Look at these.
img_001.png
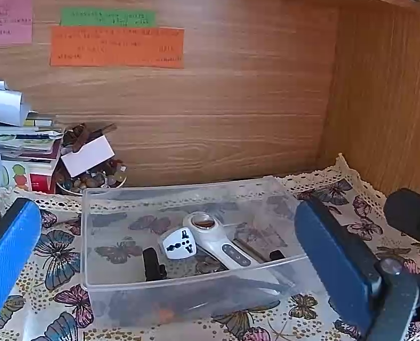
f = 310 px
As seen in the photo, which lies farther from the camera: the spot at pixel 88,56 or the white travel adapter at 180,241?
The spot at pixel 88,56.
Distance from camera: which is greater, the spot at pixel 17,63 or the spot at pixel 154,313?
The spot at pixel 17,63.
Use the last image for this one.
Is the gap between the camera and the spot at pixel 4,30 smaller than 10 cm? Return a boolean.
False
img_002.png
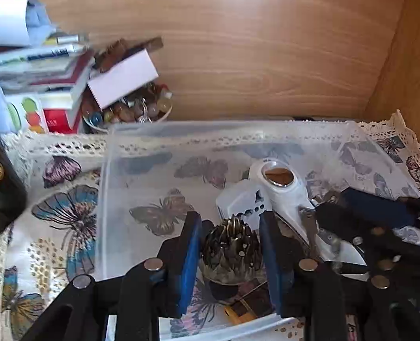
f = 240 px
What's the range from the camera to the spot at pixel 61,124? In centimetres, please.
20.3 cm.
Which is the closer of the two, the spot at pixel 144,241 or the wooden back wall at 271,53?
The spot at pixel 144,241.
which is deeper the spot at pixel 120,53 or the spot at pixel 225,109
The spot at pixel 225,109.
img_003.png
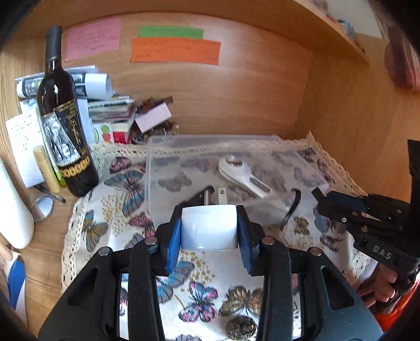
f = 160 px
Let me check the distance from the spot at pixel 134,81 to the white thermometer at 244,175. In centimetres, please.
31.5 cm.
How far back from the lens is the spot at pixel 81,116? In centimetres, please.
19.2 cm.
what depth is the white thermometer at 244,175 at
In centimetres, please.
26.9 cm.
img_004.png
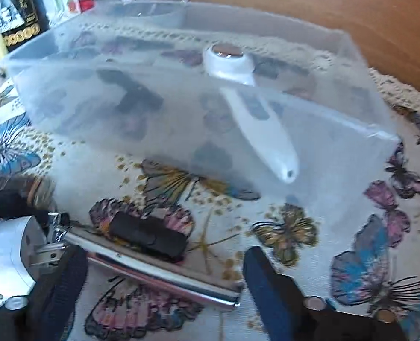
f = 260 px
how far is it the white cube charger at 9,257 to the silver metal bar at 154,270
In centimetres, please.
6.9 cm.
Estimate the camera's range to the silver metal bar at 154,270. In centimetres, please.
11.8 cm.
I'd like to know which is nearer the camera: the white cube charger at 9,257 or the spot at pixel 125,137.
The white cube charger at 9,257.
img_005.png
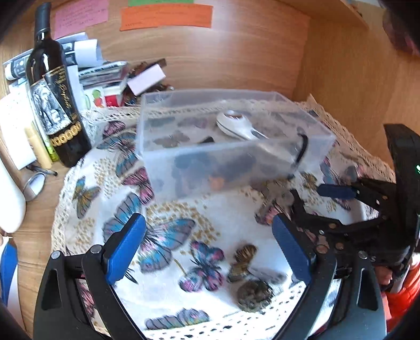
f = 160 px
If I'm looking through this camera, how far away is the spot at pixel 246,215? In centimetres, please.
17.2 cm.
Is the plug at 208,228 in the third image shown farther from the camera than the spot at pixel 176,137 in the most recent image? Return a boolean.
False
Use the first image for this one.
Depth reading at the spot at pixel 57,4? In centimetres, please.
35.3 cm.
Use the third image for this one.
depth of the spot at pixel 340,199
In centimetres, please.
13.2 cm.
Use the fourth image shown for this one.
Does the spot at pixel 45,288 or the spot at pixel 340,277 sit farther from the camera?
The spot at pixel 340,277.
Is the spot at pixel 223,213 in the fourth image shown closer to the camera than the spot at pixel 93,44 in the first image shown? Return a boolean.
True
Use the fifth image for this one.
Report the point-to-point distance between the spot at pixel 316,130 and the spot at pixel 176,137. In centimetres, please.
22.9 cm.
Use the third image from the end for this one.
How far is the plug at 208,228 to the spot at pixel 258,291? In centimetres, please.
12.6 cm.
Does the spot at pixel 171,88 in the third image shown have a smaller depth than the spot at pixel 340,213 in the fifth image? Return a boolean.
False
